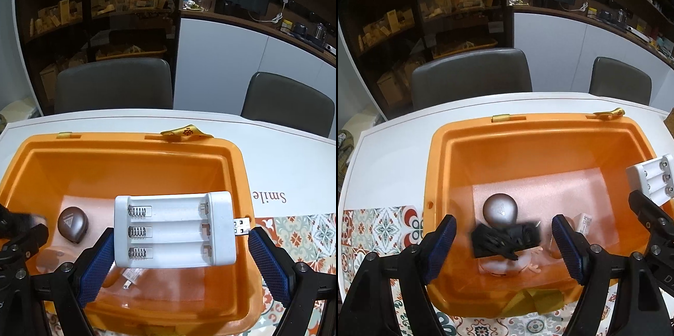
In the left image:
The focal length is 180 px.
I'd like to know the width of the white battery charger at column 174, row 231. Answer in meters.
Best guess: 0.046 m.
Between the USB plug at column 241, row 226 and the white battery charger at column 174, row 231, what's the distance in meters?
It comes to 0.044 m.
